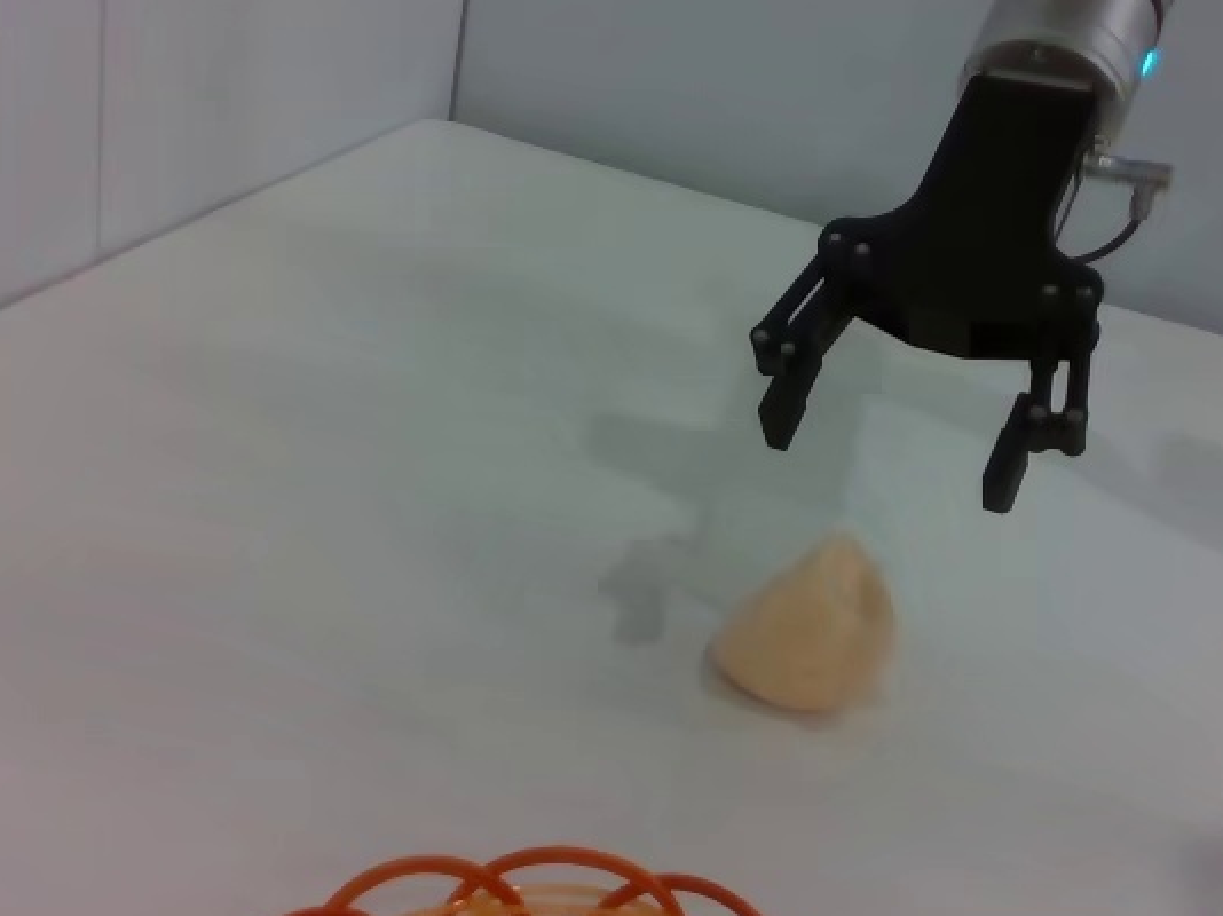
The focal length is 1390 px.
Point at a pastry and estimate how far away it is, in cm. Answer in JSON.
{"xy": [811, 626], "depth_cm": 46.6}
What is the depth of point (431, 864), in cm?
37.6
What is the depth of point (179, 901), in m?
0.35
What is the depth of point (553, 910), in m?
0.37
